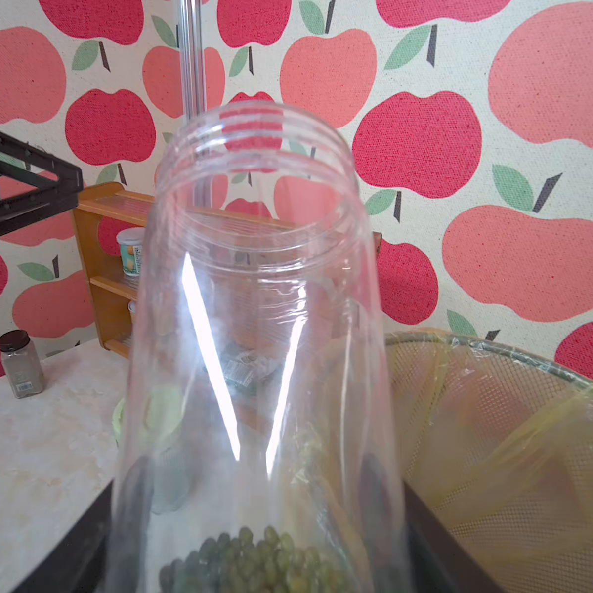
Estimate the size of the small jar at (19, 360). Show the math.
Physical size ≈ 11.2 cm
Endpoints: (10, 331), (31, 395)
Size in the image = sqrt((31 - 10)^2 + (395 - 331)^2) = 67 px
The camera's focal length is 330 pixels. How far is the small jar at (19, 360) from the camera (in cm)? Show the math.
Distance from the camera = focal length * physical size / size in the image = 330 * 11.2 / 67 = 55.2 cm
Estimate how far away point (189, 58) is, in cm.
74.0
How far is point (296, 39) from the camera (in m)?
0.586
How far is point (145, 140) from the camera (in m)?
0.742
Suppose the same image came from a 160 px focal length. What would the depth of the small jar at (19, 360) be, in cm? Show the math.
Distance from the camera = focal length * physical size / size in the image = 160 * 11.2 / 67 = 26.7 cm
